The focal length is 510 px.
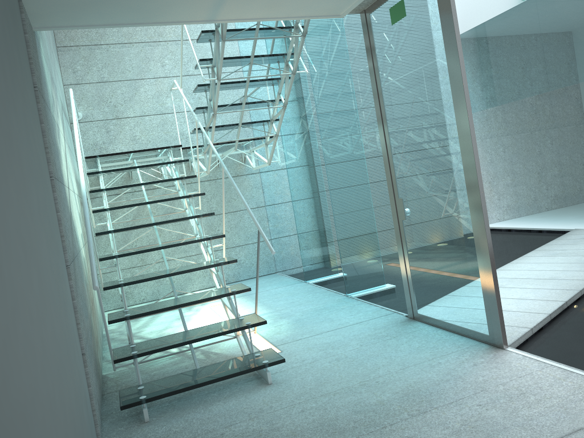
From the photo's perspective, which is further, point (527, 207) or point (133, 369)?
point (527, 207)

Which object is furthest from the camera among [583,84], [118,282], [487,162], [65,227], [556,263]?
[583,84]

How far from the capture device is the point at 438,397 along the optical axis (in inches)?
85.2

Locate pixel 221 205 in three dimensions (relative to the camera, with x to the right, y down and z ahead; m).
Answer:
(-0.81, 0.04, 5.83)

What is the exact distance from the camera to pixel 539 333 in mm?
2873

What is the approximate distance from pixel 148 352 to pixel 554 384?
75.6 inches

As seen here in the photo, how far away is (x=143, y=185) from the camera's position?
4056 millimetres

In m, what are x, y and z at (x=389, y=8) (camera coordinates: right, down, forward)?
(0.58, -1.15, 3.02)

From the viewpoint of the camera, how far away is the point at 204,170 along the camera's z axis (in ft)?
16.2

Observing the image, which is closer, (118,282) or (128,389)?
(128,389)

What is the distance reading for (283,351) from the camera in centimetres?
311

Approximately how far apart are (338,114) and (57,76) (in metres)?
2.45

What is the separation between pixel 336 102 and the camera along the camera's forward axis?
387 cm

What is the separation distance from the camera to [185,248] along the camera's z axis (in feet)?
18.6

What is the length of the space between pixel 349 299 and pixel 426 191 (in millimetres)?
1488

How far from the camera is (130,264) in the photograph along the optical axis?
17.9 feet

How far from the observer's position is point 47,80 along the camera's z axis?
3.00 meters

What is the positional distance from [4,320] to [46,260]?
0.77 m

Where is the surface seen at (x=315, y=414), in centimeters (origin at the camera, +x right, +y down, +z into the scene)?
(10, 93, 220)

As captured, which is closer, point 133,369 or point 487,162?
point 133,369

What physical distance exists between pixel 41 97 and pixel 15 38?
568 millimetres

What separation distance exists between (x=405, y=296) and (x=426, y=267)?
37cm

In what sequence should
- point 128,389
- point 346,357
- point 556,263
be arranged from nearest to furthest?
point 128,389
point 346,357
point 556,263
